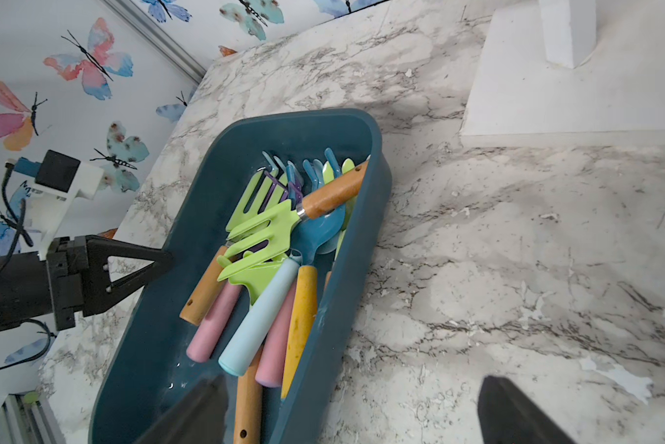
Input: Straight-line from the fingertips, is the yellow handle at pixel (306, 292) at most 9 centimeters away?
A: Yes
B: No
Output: B
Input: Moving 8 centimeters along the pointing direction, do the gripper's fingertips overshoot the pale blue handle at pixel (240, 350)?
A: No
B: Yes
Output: A
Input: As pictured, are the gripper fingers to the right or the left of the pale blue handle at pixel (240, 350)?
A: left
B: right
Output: B
